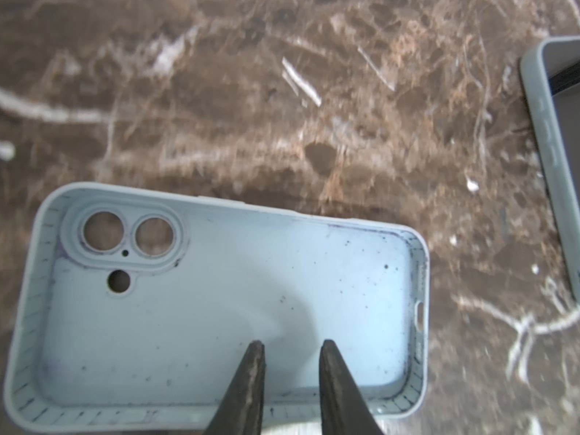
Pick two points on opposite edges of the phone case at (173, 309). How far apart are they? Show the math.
Physical size ≈ 15.7 cm
Edges: (18, 306), (428, 314)
Size in pixels = √((428 − 18)² + (314 − 306)²) = 410 px
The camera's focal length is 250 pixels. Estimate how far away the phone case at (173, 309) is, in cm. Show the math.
Depth = focal length × physical size ÷ size in pixels = 250 × 15.7 ÷ 410 = 9.6 cm
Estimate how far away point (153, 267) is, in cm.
9.3
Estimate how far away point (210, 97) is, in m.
0.106
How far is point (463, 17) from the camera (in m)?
0.143
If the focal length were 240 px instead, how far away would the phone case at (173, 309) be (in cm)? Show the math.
Depth = focal length × physical size ÷ size in pixels = 240 × 15.7 ÷ 410 = 9.2 cm
